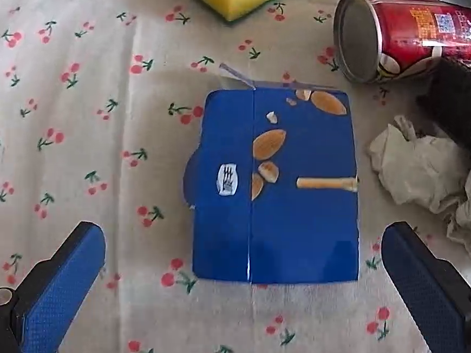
If this photo were printed on clear film and viewed from the front, would the flattened blue snack packet at 275,187 be on the right or left of the crumpled tissue at 429,176?
left
If the flattened blue snack packet at 275,187 and the crumpled tissue at 429,176 swapped places, on which side of the flattened blue snack packet at 275,187 would the crumpled tissue at 429,176 then be in the image, right or left?
left
